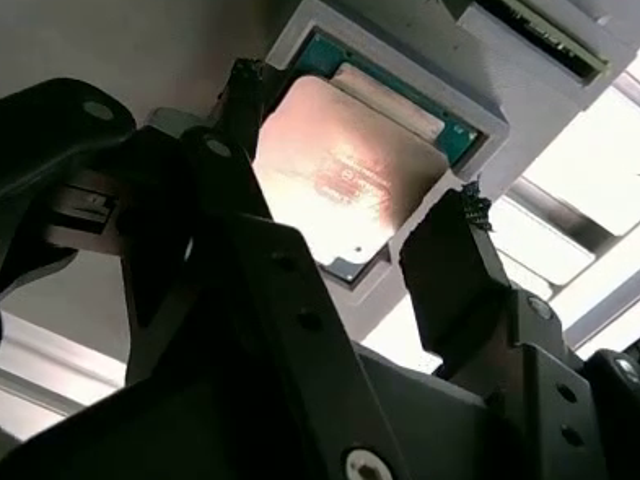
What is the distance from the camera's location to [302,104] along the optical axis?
0.472 ft

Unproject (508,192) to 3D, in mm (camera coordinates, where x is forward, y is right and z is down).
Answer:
(184, 53, -14)

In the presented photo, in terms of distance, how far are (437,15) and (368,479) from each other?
112mm

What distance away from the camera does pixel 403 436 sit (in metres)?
0.079

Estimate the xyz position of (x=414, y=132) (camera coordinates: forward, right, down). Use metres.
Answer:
(0.152, 0.022, -0.025)

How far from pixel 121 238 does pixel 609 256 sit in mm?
151

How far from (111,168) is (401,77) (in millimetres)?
72

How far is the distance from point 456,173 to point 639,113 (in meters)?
0.054

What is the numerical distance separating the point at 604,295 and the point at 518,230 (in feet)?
0.132

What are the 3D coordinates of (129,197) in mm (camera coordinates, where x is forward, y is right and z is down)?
(103, -31, -7)

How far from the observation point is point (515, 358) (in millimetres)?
102

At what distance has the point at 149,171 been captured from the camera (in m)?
0.104

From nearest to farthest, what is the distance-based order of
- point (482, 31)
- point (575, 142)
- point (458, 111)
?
1. point (482, 31)
2. point (458, 111)
3. point (575, 142)

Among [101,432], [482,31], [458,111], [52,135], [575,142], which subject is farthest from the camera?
[575,142]

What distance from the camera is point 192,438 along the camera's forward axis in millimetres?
68

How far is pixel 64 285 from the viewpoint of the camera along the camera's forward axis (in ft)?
0.632

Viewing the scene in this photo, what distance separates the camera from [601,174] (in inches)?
7.10

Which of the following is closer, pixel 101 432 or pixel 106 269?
pixel 101 432

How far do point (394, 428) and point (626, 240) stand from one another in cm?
14.2

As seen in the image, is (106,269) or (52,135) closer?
(52,135)

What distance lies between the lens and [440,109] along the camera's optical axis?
149 millimetres

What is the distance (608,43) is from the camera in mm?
127
